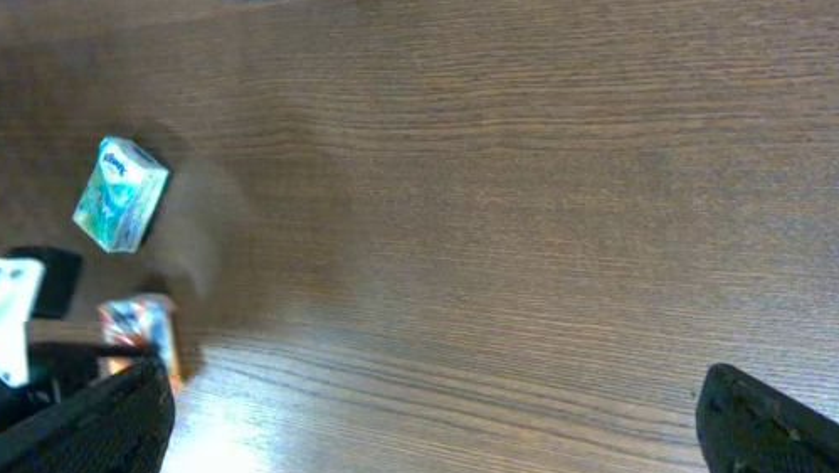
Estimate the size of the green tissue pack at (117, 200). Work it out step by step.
Physical size: about 7.8 cm
Edges: (100, 244), (139, 148)
Apparent size = sqrt((139 - 100)^2 + (244 - 148)^2) = 104 px
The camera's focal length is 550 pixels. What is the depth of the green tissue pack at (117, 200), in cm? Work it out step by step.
Distance from the camera = focal length * physical size / apparent size = 550 * 7.8 / 104 = 41.2 cm
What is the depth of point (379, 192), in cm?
35.6
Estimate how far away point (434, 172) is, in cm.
34.1
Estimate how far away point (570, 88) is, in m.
0.309
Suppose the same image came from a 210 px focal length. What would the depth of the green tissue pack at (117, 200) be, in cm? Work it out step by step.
Distance from the camera = focal length * physical size / apparent size = 210 * 7.8 / 104 = 15.8 cm
